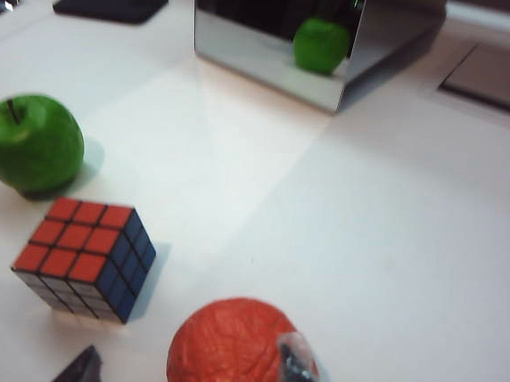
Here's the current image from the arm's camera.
Question: In this picture, how far from the camera is the apple seen at <29, 142>?
[1] 0.31 m [2] 0.08 m [3] 0.15 m
Answer: 1

Question: On which side, left or right, of the fingers is the short dark stem?
[1] right [2] left
Answer: 2

Question: Quick sanity check: is the cube closer than 0.28 m to the end effector tips?
[1] No [2] Yes
Answer: 2

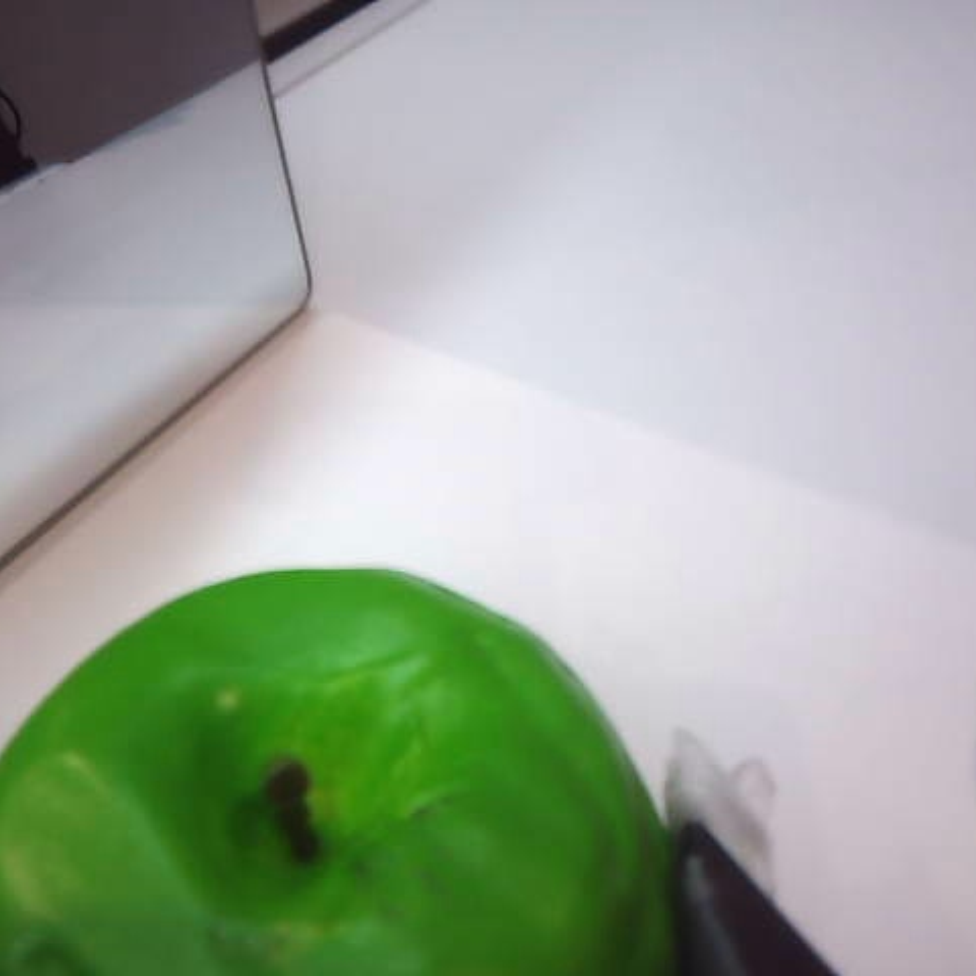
Question: In this picture, how far from the camera is the short dark stem?
[1] 0.38 m [2] 0.79 m [3] 0.19 m [4] 0.09 m
Answer: 4

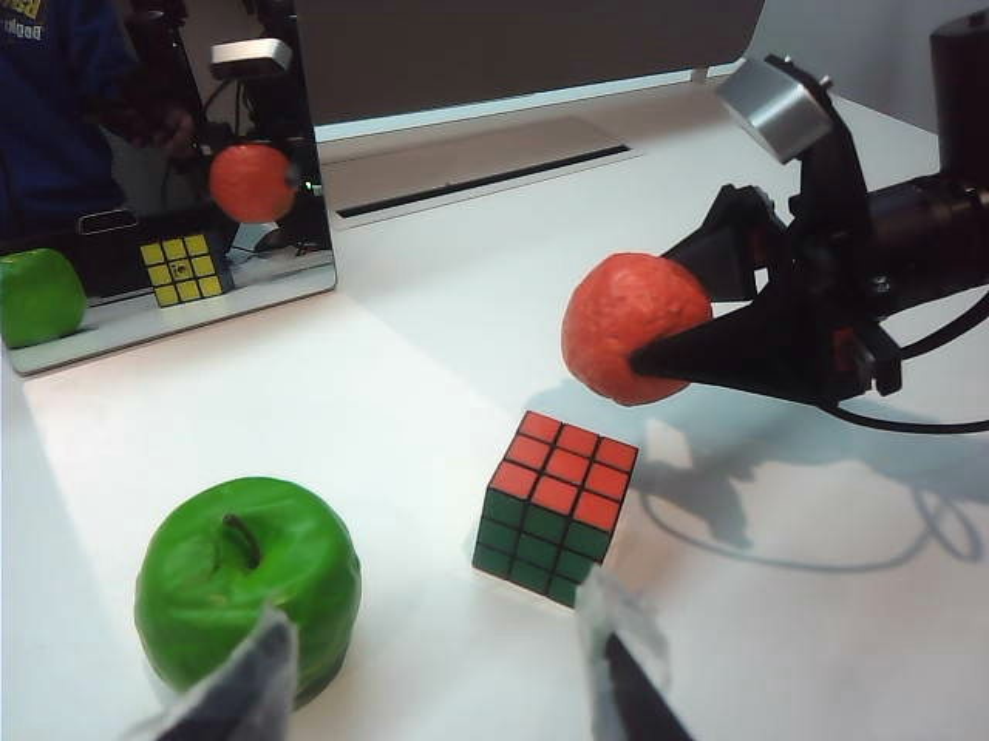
Question: In this picture, how far from the camera is the orange-red fruit seen at <637, 300>?
[1] 0.65 m [2] 0.16 m [3] 0.32 m
Answer: 3

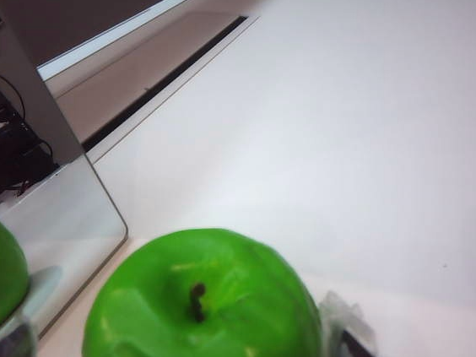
Question: In this picture, how far from the camera is the short dark stem?
[1] 0.12 m [2] 0.05 m
Answer: 1

